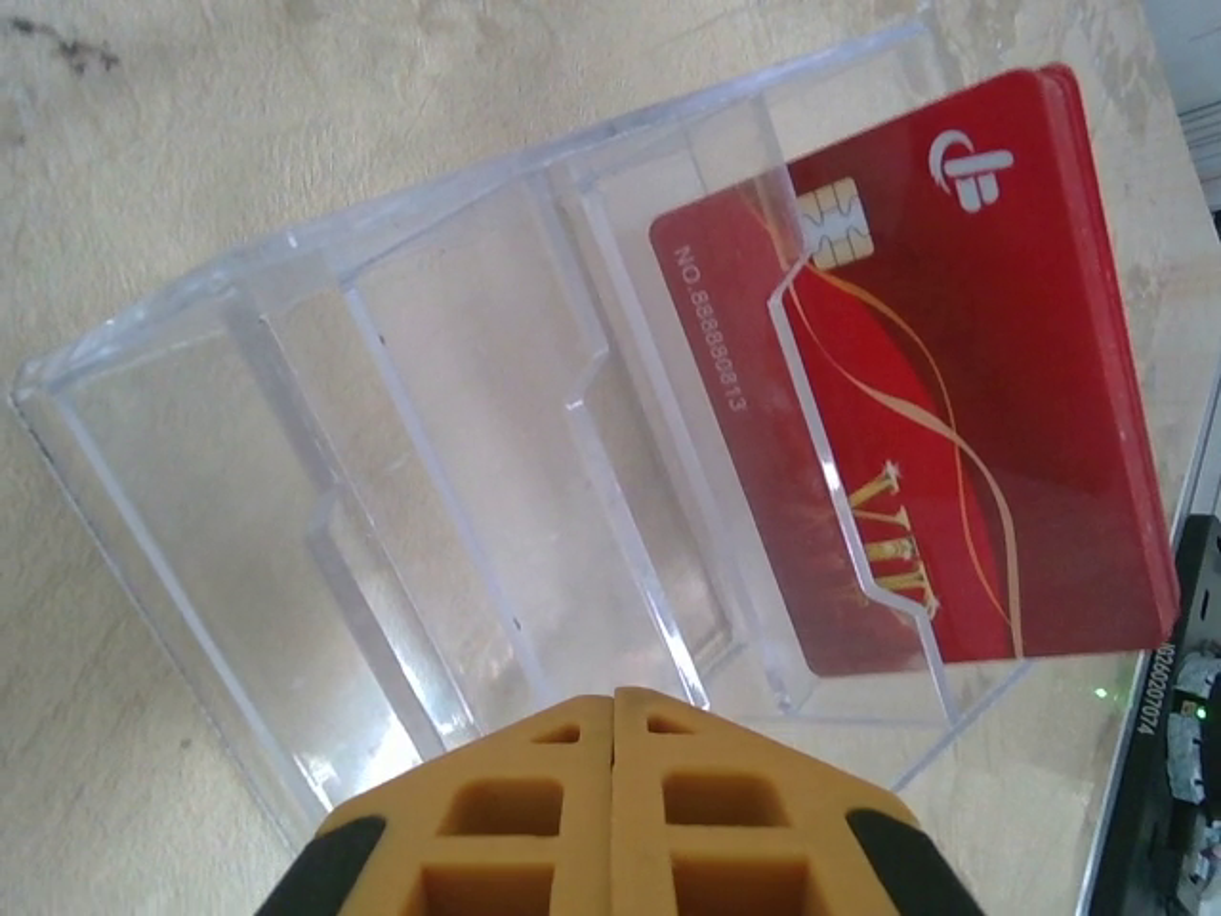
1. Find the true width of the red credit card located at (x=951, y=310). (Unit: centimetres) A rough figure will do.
~6 cm.
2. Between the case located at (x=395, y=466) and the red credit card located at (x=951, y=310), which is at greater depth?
The case.
